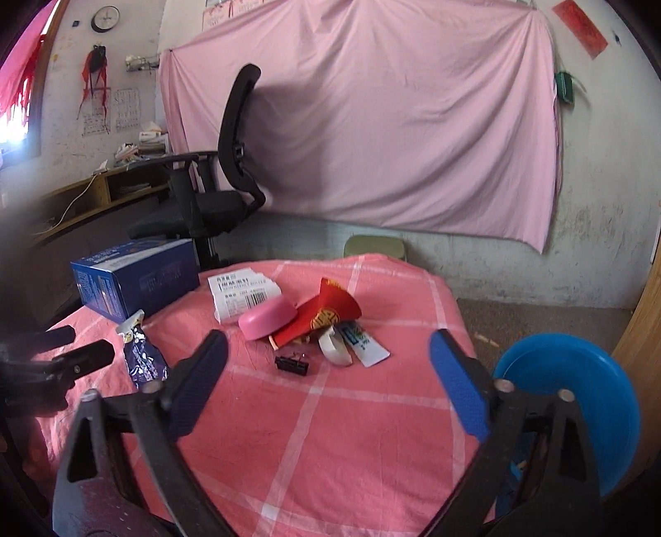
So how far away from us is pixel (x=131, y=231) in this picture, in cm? 63.7 cm from the camera.
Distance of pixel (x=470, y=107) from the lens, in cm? Its depth is about 68.4 cm.
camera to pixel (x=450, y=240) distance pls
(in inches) Pixel (x=450, y=240) sits about 37.8 in away.
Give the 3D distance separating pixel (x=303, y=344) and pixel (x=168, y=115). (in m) ~1.342 m
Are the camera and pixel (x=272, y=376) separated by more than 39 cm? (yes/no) no
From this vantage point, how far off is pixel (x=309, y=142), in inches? 36.3 in.
